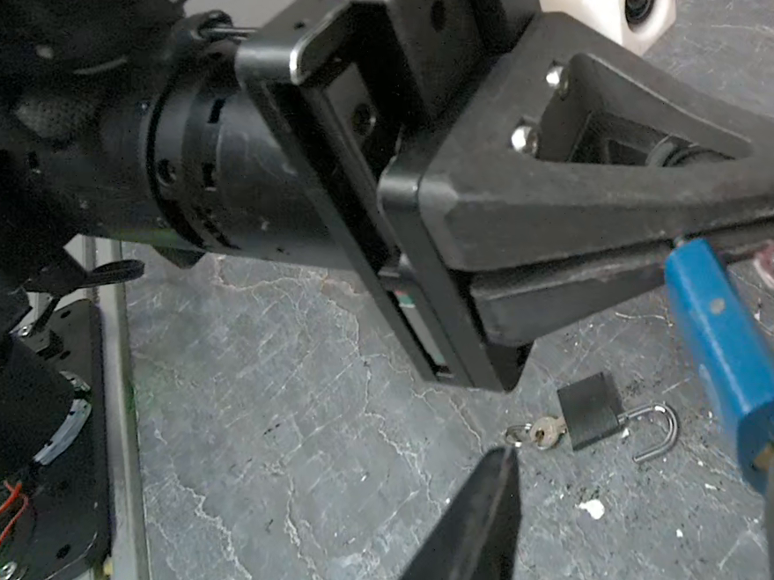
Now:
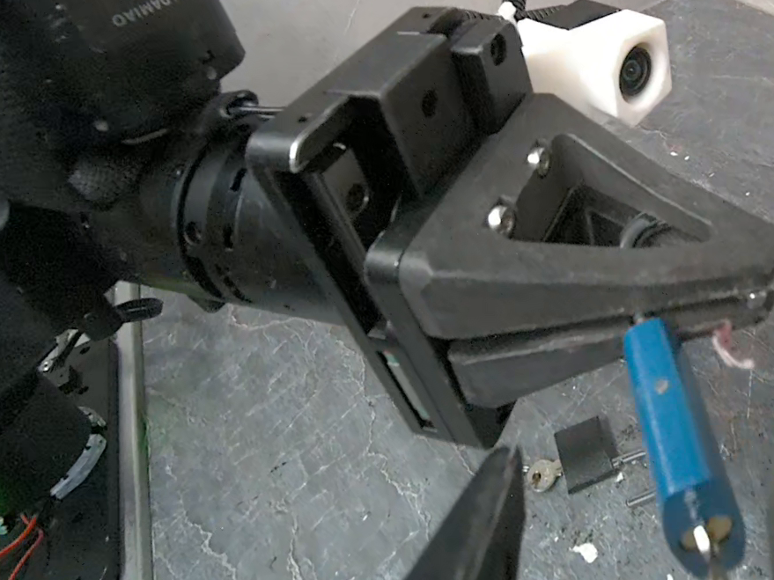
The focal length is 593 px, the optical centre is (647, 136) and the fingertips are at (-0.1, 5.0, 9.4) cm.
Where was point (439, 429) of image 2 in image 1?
[456, 374]
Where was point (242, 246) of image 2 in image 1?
[226, 185]
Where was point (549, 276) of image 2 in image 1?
[586, 197]
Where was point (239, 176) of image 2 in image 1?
[218, 107]
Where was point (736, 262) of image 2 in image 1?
out of view
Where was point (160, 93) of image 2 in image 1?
[114, 15]
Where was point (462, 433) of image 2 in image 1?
[482, 376]
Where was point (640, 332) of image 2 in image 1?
[684, 254]
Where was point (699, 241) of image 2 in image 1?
[738, 159]
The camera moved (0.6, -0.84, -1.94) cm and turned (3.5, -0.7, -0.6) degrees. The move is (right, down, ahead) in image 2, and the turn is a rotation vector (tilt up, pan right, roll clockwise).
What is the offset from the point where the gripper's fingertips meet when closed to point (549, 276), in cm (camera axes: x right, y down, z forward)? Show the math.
Match in image 1: (586, 197)
Lens distortion: small, but non-square pixels can throw off triangulation
Estimated depth: about 12.7 cm
Right of the camera: about -2.1 cm
Down from the camera: about 2.8 cm
From the fingertips = (right, down, depth) - fingertips = (-2.1, 2.8, 12.7) - (-0.1, 5.0, 9.4) = (-2.0, -2.2, 3.3) cm
If I closed now, would that point be between the fingertips? no
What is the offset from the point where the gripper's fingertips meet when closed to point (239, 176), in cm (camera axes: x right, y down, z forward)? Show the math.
Match in image 1: (218, 107)
Lens distortion: small, but non-square pixels can throw off triangulation
Estimated depth: about 15.8 cm
Right of the camera = (x - centre x) * depth / focal length = (239 - 647) * 15.8 / 593 = -10.9 cm
Down from the camera = (y - centre y) * depth / focal length = (176 - 136) * 15.8 / 593 = 1.1 cm
From the fingertips = (right, down, depth) - fingertips = (-10.9, 1.1, 15.8) - (-0.1, 5.0, 9.4) = (-10.8, -3.9, 6.4) cm
If I closed now, would that point be between the fingertips? no
